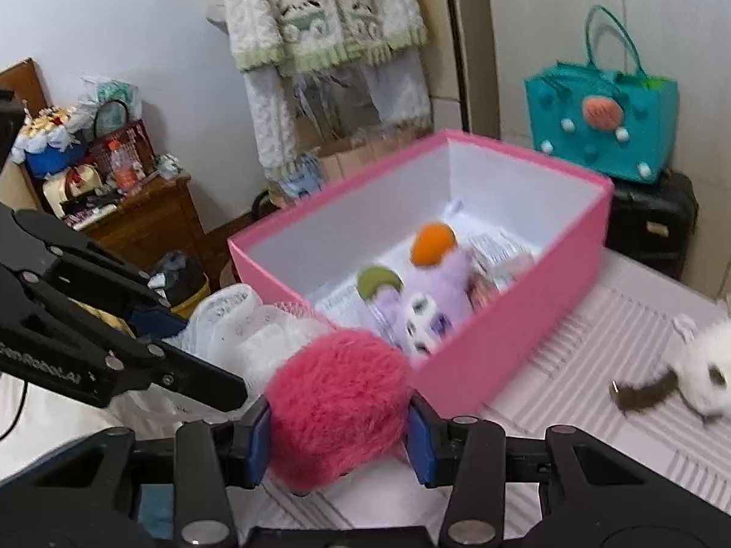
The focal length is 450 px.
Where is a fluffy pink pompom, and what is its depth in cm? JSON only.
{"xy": [339, 395], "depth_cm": 13.1}
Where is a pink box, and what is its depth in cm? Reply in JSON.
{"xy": [302, 254], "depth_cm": 42.1}
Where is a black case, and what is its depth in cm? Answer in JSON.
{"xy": [652, 218], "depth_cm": 75.1}
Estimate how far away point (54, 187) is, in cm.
115.9
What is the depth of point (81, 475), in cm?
7.5
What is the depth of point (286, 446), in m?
0.13
